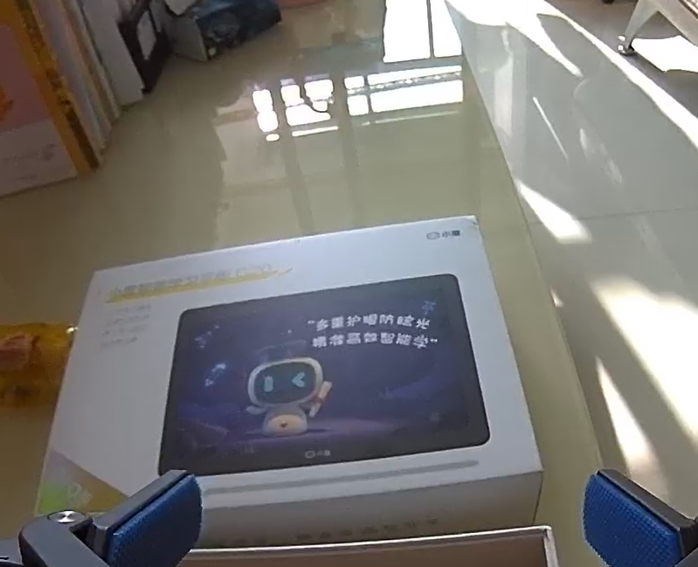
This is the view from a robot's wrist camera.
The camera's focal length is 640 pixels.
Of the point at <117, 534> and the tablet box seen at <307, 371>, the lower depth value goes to the point at <117, 534>.
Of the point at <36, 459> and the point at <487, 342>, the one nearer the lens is the point at <487, 342>.
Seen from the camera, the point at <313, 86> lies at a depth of 0.676 m.
